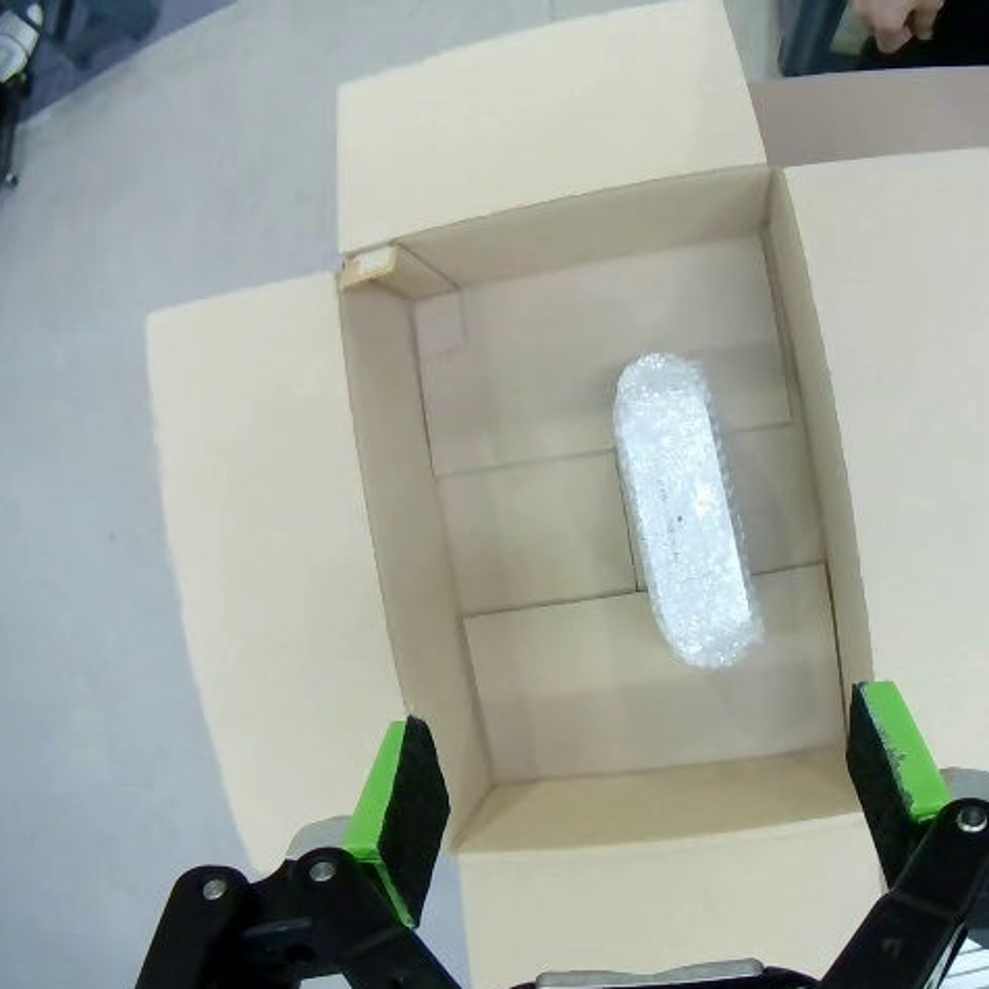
Query: Say right or left: which way should the box at pixel [269, 543] move to be centred horizontally in this photo?
Result: Right
Query: The wrapped clock is where the box at pixel [269, 543] has to end up. Which way does it move, left or right?
Result: Right
Query: Is the wrapped clock too wide for the robot's fingers, which open to 30 mm?
Result: Yes
